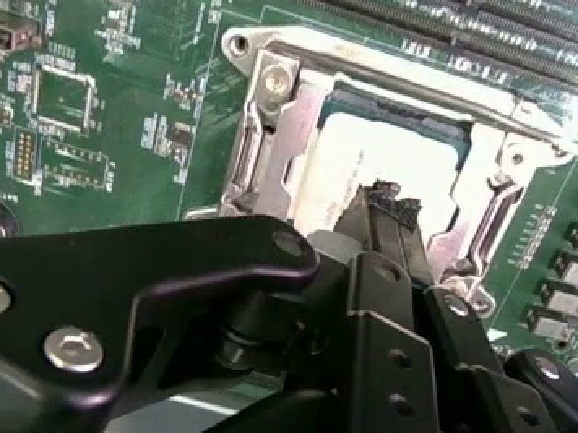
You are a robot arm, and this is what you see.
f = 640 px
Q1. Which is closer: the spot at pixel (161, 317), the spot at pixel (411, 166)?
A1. Between the spot at pixel (161, 317) and the spot at pixel (411, 166), the one that comes first in depth is the spot at pixel (161, 317).

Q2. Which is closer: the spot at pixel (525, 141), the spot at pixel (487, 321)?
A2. Between the spot at pixel (525, 141) and the spot at pixel (487, 321), the one that comes first in depth is the spot at pixel (525, 141).

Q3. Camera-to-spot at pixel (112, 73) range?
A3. From where the picture was taken, the spot at pixel (112, 73) is about 186 mm away.

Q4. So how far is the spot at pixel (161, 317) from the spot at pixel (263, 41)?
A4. Straight-line distance, the spot at pixel (161, 317) to the spot at pixel (263, 41): 105 mm.

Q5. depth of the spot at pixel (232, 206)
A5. The range from the camera to the spot at pixel (232, 206) is 193 mm.

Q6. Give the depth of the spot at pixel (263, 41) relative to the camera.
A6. The spot at pixel (263, 41) appears at a camera distance of 176 mm.

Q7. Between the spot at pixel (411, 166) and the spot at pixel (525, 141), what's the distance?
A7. The spot at pixel (525, 141) lies at a distance from the spot at pixel (411, 166) of about 32 mm.

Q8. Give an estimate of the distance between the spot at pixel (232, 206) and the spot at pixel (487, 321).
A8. A straight line from the spot at pixel (232, 206) to the spot at pixel (487, 321) would be 91 mm long.

